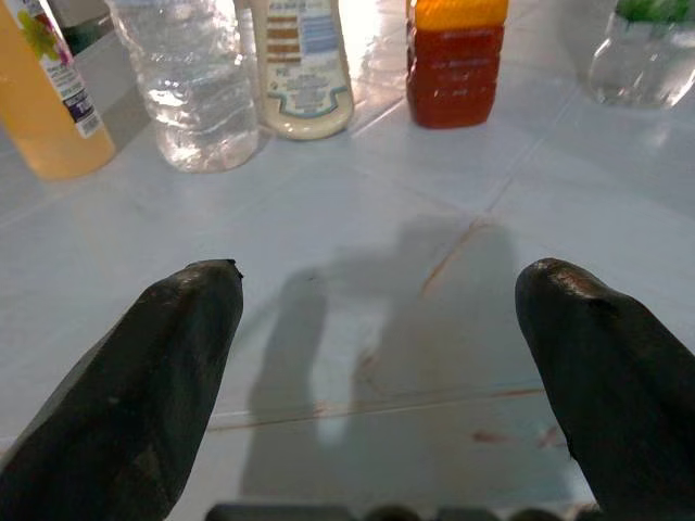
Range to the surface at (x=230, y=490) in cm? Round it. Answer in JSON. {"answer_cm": 13}
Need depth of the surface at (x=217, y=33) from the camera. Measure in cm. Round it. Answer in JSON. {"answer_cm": 22}
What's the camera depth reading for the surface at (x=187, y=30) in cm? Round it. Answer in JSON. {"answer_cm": 21}
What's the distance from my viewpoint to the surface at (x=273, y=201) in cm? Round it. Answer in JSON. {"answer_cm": 24}
